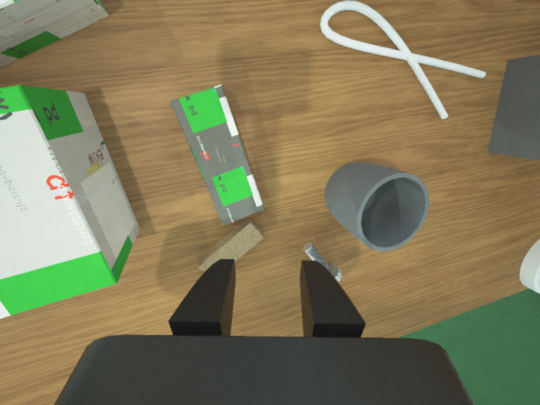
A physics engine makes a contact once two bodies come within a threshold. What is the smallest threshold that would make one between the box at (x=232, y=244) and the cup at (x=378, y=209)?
approximately 6.1 cm
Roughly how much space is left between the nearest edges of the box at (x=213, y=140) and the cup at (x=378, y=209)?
approximately 5.7 cm
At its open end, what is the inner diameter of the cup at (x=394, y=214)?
approximately 5.4 cm
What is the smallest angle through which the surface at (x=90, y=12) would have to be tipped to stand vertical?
approximately 0°
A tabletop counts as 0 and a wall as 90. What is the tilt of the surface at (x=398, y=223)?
approximately 89°
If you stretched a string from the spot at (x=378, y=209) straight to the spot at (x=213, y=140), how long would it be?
approximately 15.6 cm
